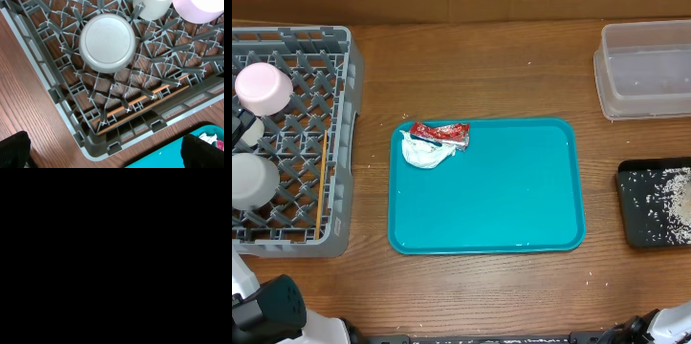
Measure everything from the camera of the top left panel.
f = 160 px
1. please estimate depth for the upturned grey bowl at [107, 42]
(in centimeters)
28.2 cm.
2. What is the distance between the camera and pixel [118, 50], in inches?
11.2 in.
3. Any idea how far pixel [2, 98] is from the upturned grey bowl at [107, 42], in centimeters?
30.1 cm.
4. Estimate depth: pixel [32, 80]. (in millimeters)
379 mm.
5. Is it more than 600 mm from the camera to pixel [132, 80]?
Nope.
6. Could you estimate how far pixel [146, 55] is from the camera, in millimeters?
373 mm.
